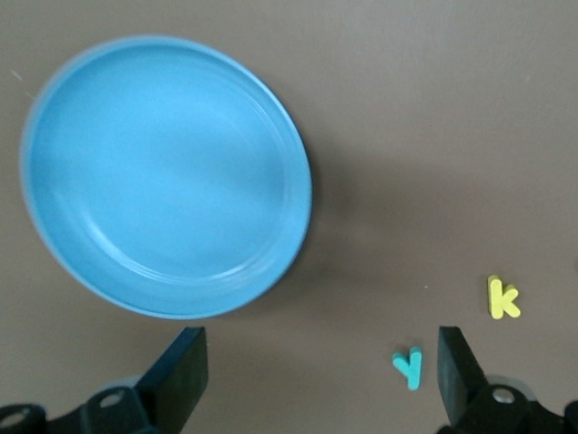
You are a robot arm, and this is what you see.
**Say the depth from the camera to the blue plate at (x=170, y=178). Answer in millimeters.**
Roughly 311 millimeters from the viewpoint.

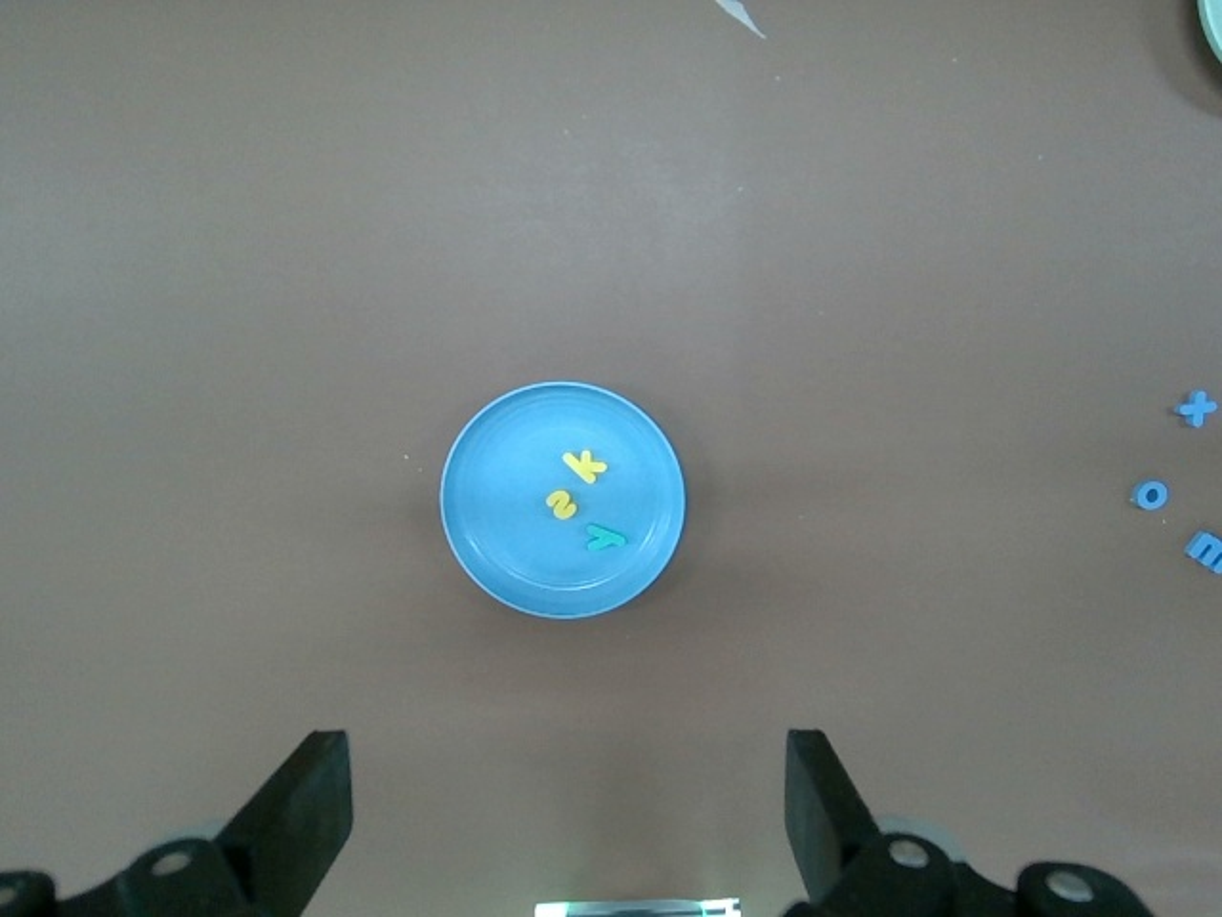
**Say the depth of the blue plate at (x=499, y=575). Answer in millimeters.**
Roughly 622 millimeters from the viewpoint.

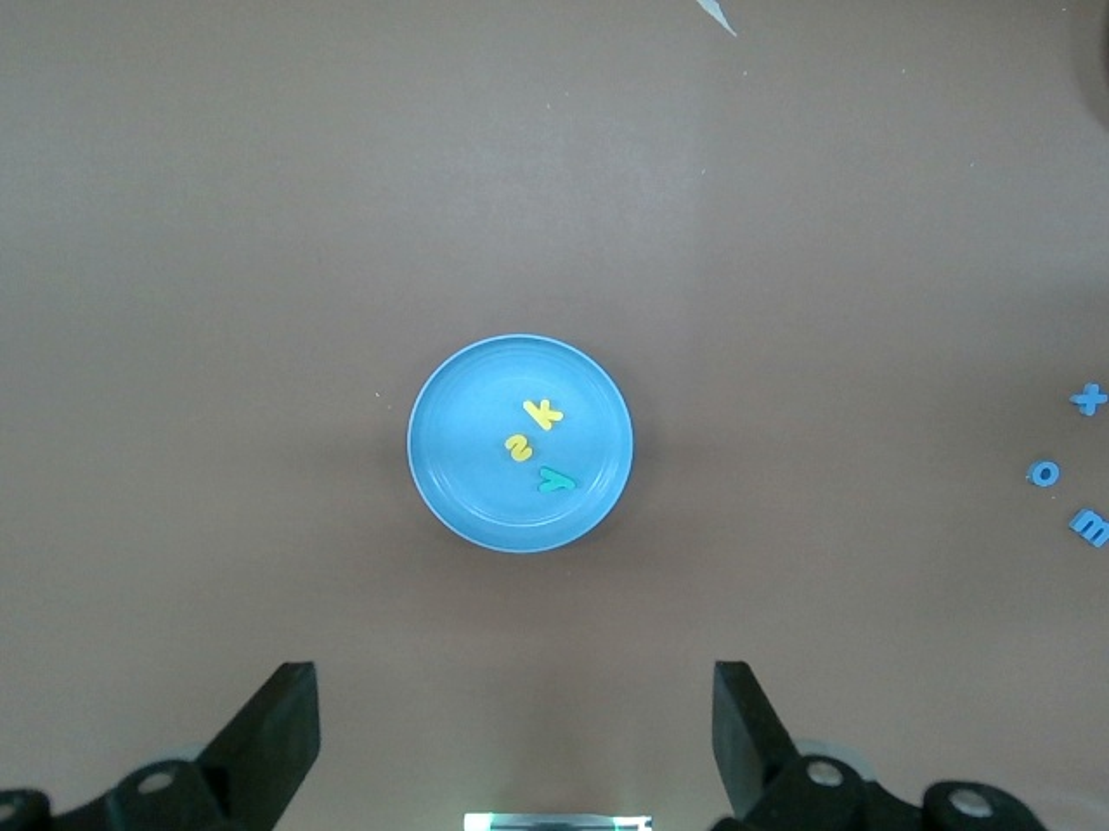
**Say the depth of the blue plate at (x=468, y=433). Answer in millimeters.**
Roughly 606 millimeters from the viewpoint.

